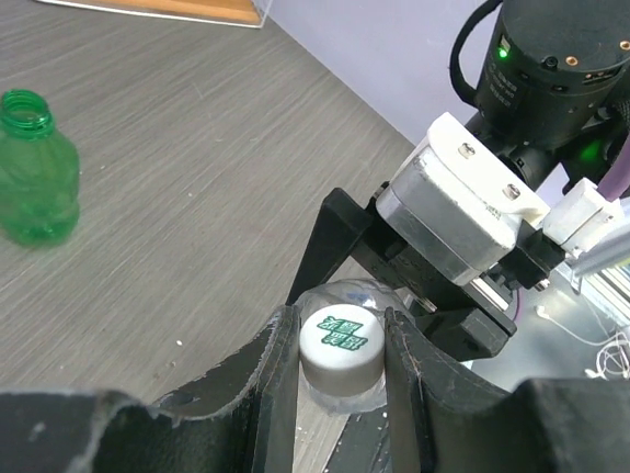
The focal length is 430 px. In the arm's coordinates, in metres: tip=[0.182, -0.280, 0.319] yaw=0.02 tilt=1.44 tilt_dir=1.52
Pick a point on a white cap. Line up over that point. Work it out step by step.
White cap: pixel (342, 336)
Spot straight below the gripper: (181, 444)
Gap right in the picture ~ -0.010 m, ignoring height (the point only appears right of the landing spot because of the viewpoint)
Gap up in the picture ~ -0.016 m, ignoring height (the point only appears above the landing spot because of the viewpoint)
Picture right, in the arm's axes = (cos(yaw), sin(yaw)) = (cos(0.02), sin(0.02)) = (1.000, 0.020)
Picture up, in the arm's axes = (-sin(yaw), cos(yaw)) = (-0.020, 1.000)
Move = gap right * picture right + gap up * picture up = -0.010 * (1.000, 0.020) + (-0.016) * (-0.020, 1.000) = (-0.010, -0.016) m
New position = tip + move = (0.182, -0.280) + (-0.010, -0.016) = (0.172, -0.296) m
Length of the move = sqrt((-0.010)**2 + (-0.016)**2) = 0.019 m
Lined up before moving (within 0.02 m)? 0.019 < 0.02, so yes
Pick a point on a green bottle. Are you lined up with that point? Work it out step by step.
Green bottle: pixel (39, 210)
Spot straight below the gripper: (181, 444)
Gap right in the picture ~ -0.151 m
Gap up in the picture ~ 0.152 m
Picture right, in the arm's axes = (cos(yaw), sin(yaw)) = (cos(0.02), sin(0.02)) = (1.000, 0.020)
Picture up, in the arm's axes = (-sin(yaw), cos(yaw)) = (-0.020, 1.000)
Move = gap right * picture right + gap up * picture up = -0.151 * (1.000, 0.020) + 0.152 * (-0.020, 1.000) = (-0.154, 0.149) m
New position = tip + move = (0.182, -0.280) + (-0.154, 0.149) = (0.028, -0.131) m
Length of the move = sqrt((-0.154)**2 + 0.149**2) = 0.214 m
Lined up (within 0.02 m)? 0.214 >= 0.02, so no
